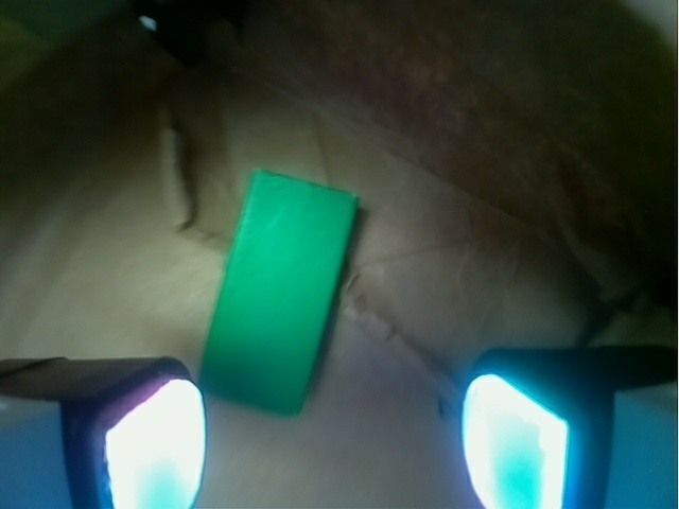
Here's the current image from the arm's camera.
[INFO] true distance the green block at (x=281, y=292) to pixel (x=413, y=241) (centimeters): 4.4
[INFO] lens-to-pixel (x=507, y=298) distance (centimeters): 10.6
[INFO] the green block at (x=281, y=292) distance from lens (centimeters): 9.5
